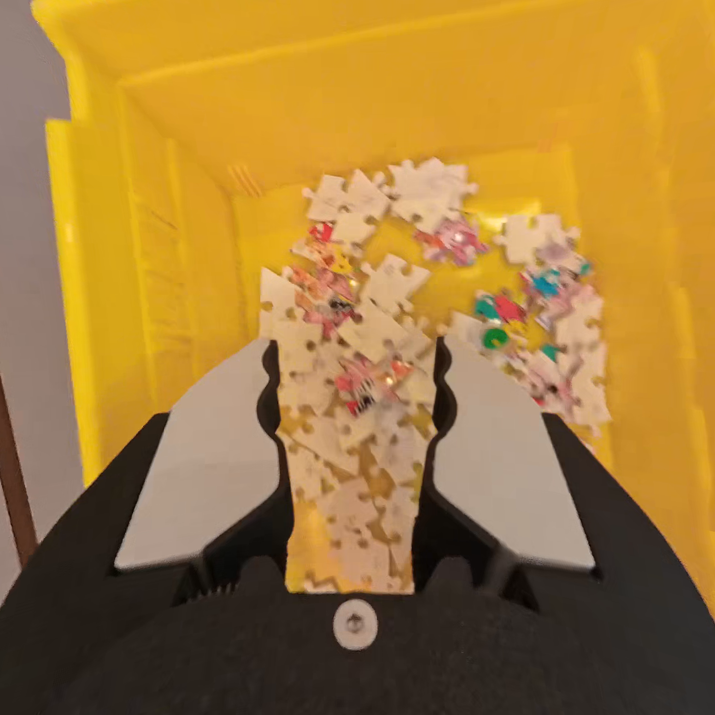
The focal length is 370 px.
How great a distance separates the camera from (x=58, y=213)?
109 millimetres

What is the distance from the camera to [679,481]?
0.149m

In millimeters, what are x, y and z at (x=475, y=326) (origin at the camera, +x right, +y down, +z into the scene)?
(61, -15, 190)

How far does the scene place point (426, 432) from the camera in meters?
0.192

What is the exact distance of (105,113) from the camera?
127 mm

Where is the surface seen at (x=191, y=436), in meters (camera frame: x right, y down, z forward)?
(-0.037, 0.018, 0.083)

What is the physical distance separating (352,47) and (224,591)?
0.545 ft

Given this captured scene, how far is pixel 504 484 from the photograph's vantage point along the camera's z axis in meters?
0.072

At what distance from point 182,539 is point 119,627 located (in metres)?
0.014

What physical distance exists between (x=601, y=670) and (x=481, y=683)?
1.5 cm

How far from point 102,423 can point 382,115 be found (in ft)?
0.532

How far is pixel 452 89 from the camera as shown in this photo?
15.5 centimetres

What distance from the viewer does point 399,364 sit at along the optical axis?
0.190 m

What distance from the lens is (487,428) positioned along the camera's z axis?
8.5 centimetres

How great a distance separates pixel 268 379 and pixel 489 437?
5.8 cm

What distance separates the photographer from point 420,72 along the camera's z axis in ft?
0.478

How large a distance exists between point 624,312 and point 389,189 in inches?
5.05

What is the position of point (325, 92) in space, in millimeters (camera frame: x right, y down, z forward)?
(-12, -104, 150)

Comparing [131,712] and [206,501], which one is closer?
[131,712]

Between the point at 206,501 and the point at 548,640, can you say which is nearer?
the point at 548,640
